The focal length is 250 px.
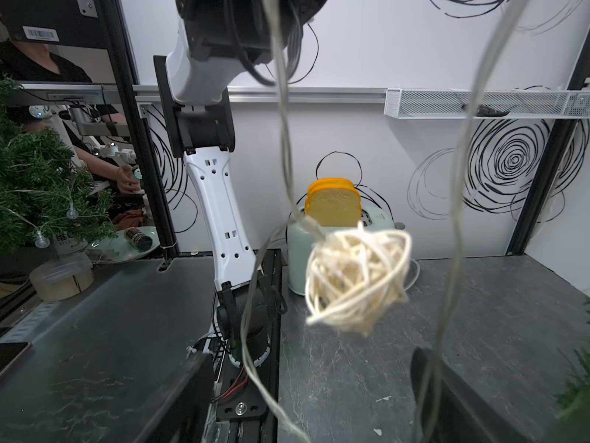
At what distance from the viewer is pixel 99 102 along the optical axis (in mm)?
685

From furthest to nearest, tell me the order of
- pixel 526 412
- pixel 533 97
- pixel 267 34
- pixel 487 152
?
pixel 487 152
pixel 533 97
pixel 526 412
pixel 267 34

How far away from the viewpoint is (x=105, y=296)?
579 mm

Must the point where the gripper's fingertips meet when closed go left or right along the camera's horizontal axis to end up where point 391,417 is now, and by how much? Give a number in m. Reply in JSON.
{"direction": "right", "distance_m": 0.130}

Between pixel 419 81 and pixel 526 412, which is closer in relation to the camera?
pixel 526 412

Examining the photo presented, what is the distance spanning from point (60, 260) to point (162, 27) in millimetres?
502

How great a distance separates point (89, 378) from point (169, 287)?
8.07 inches

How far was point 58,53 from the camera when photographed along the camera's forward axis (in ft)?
2.032

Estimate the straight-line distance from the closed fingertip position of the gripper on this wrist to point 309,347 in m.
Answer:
0.385

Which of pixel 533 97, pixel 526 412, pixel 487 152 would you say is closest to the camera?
pixel 526 412

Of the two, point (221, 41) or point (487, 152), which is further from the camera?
point (487, 152)

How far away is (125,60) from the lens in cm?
51.8

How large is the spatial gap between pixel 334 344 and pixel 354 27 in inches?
23.31

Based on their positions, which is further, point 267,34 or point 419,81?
point 419,81

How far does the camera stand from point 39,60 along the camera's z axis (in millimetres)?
616

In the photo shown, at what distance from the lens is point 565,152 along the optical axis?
0.602m

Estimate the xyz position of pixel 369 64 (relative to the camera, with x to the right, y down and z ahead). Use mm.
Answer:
(167, -323, 536)

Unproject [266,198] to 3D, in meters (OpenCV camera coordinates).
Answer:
(-0.073, -0.057, 0.661)

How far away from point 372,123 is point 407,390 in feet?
1.682

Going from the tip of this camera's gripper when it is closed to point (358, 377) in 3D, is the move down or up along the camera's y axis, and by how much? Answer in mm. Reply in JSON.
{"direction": "down", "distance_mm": 183}

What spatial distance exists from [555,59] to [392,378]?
0.756 metres

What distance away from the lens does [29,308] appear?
0.557 metres

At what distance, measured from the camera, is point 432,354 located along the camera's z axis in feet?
0.278

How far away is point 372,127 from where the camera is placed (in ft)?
1.942

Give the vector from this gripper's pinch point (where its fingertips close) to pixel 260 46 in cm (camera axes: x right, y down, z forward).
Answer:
(-3.3, -17.5, 9.6)

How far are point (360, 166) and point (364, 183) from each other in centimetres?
4.6

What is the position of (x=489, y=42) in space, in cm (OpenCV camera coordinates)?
(42.9, -36.6, 51.2)
